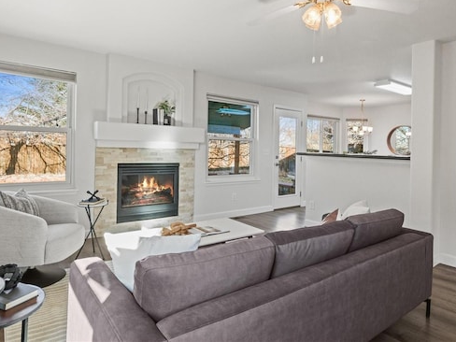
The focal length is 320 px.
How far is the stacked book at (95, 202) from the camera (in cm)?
340.8
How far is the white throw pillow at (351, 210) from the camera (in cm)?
264.3
